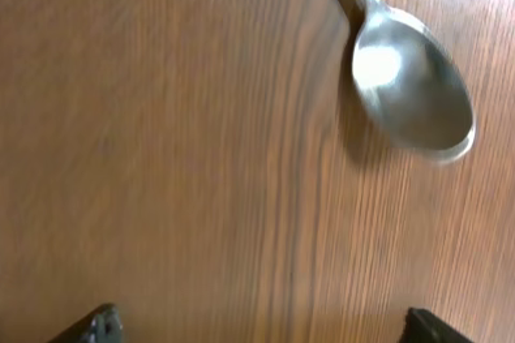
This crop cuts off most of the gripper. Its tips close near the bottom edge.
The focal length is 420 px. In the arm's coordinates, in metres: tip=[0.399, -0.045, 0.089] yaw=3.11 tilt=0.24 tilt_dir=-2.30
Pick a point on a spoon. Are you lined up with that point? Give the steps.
Spoon: at (404, 73)
Going straight down, the gripper lands at: (227, 197)
Error right in the image ≈ 0.076 m
Error up in the image ≈ 0.054 m
Image right, in the arm's axes = (cos(yaw), sin(yaw)) = (cos(3.11), sin(3.11)) = (-1.000, 0.032)
Image up, in the arm's axes = (-sin(yaw), cos(yaw)) = (-0.032, -1.000)
Move = error right × image right + error up × image up = 0.076 × (-1.000, 0.032) + 0.054 × (-0.032, -1.000) = (-0.078, -0.052) m
New position = tip + move = (0.399, -0.045) + (-0.078, -0.052) = (0.321, -0.097) m
Length of the move = √((-0.078)² + (-0.052)²) = 0.094 m
Lined up (within 0.02 m)? 0.094 ≥ 0.02, so no
